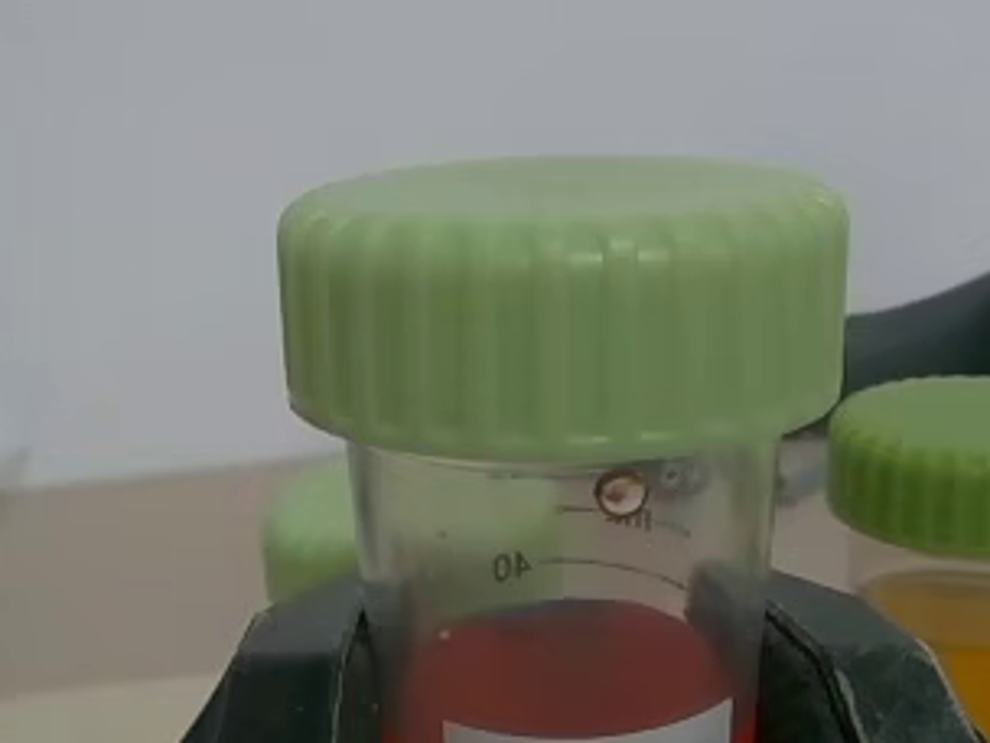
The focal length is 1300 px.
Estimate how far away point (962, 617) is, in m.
0.151
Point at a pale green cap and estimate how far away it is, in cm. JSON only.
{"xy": [486, 307], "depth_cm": 6.5}
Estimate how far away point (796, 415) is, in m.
0.071
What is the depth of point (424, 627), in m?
0.078
